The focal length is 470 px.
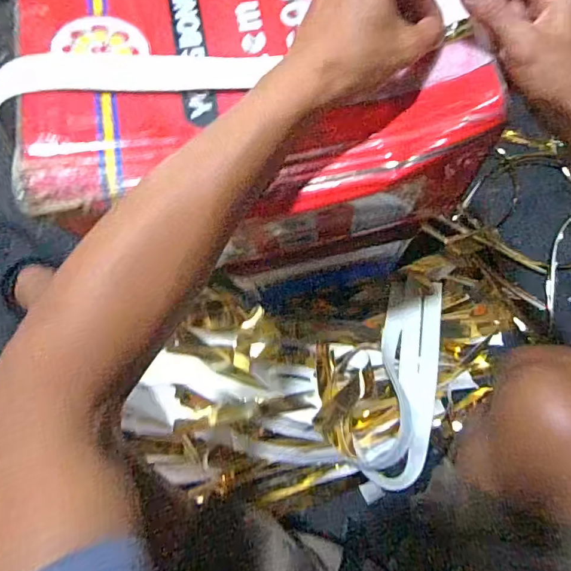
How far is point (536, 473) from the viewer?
32.2 cm

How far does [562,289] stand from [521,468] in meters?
0.49

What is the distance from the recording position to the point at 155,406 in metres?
0.70

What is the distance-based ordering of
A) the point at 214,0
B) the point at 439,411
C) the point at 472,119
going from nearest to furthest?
the point at 472,119
the point at 214,0
the point at 439,411

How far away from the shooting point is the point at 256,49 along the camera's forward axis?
1.188ft

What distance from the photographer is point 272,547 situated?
1.501 ft

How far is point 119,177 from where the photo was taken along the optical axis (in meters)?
0.33

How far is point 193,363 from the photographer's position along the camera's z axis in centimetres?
71.7

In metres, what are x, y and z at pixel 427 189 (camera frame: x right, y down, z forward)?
(0.236, -0.158, 0.740)

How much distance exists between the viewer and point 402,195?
2.419 ft

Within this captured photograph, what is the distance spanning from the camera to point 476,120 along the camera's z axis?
31.5 cm

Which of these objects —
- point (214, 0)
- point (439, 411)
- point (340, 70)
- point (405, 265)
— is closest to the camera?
point (340, 70)

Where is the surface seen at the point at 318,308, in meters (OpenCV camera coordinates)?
(0.054, 0.033, 0.729)

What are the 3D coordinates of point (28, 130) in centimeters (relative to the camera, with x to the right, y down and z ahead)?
(-17.4, -10.8, 33.2)

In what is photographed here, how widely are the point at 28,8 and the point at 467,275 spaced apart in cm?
65.5

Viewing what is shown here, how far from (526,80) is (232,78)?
0.715 ft

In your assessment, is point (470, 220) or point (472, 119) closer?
point (472, 119)

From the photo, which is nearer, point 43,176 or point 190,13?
point 43,176

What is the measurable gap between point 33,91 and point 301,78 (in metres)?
0.20

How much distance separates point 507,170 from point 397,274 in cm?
25.8

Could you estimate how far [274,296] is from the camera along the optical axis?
71.2 centimetres

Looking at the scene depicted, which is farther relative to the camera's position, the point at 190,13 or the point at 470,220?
the point at 470,220

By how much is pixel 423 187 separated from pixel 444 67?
1.427ft
